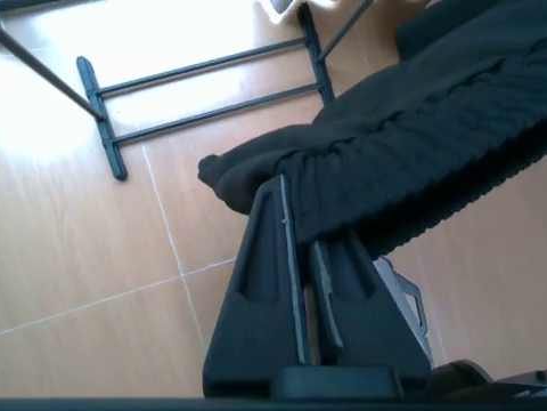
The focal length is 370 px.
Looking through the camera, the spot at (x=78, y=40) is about 1119 mm away.
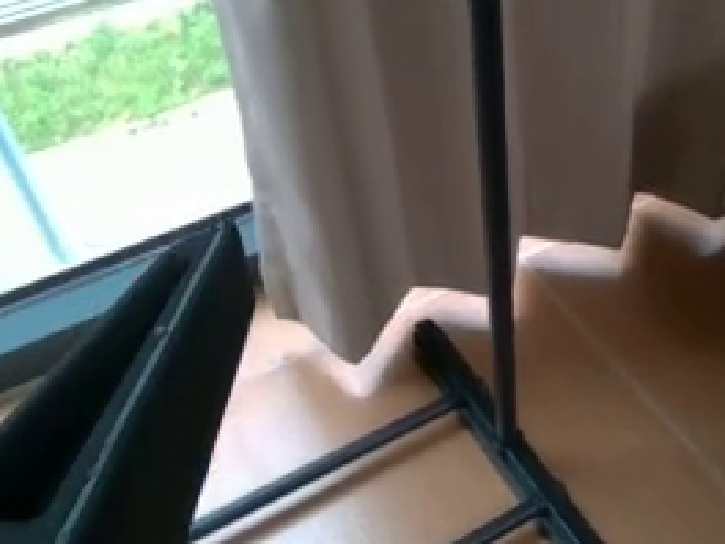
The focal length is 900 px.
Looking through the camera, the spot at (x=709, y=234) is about 1138 mm away.
